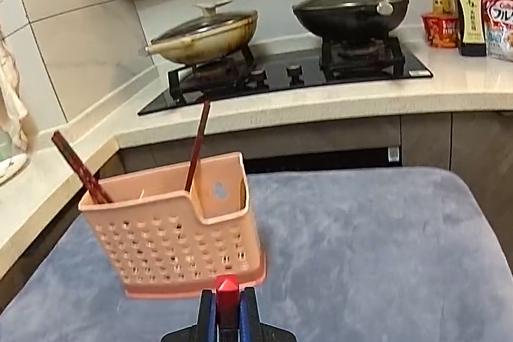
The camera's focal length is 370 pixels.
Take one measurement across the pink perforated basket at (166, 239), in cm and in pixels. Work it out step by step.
True span ≈ 15.8 cm
Edges: (158, 167), (185, 296)
Apparent span = √((185 - 158)² + (296 - 167)²) = 132 px
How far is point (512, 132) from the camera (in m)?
0.622
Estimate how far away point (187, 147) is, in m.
0.858
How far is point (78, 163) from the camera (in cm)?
40.5
